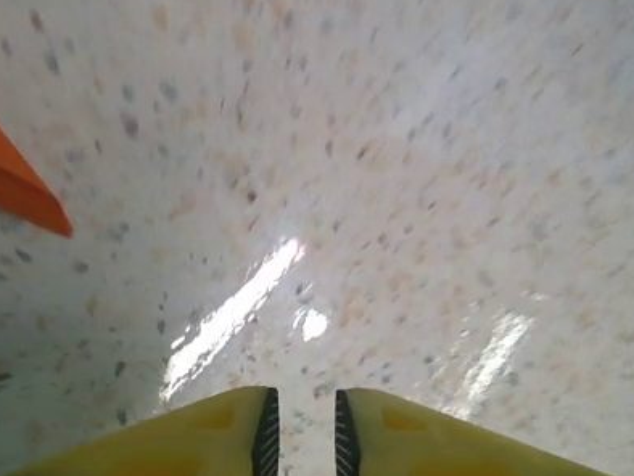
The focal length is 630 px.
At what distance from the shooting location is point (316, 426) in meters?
0.135

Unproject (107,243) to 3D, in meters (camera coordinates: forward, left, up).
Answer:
(0.107, 0.036, -0.001)

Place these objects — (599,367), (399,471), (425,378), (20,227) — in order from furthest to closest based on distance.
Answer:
(599,367)
(425,378)
(20,227)
(399,471)

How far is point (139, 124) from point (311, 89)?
3.9cm

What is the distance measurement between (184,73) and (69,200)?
1.24 inches

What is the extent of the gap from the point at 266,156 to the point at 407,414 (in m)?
0.063

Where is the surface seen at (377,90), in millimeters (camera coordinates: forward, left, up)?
(143, -14, 34)

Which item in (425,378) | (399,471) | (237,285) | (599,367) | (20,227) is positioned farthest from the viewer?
(599,367)

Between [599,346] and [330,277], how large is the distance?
11.0 centimetres

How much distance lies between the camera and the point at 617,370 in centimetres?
20.8

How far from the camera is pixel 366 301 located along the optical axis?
143 millimetres

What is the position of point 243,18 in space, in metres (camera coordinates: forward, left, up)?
(0.121, 0.015, 0.044)

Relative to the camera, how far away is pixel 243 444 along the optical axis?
0.238ft

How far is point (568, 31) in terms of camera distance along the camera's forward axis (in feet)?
0.619

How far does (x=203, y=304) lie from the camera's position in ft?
0.389

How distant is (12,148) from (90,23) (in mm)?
26

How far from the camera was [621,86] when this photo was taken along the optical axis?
0.681 ft

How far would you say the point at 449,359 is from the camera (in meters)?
0.160

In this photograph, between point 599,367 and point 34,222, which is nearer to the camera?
point 34,222

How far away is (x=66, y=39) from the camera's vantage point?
101mm

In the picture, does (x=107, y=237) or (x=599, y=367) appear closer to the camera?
(x=107, y=237)

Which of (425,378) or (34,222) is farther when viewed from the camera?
(425,378)

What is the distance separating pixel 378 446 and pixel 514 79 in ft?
0.427
